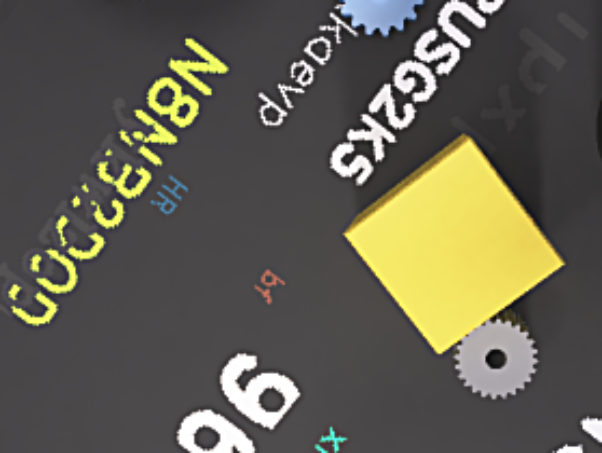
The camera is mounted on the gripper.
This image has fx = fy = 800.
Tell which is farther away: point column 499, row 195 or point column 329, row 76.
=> point column 329, row 76
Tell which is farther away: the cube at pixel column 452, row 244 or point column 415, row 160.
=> point column 415, row 160
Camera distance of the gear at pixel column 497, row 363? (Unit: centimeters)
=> 25.1
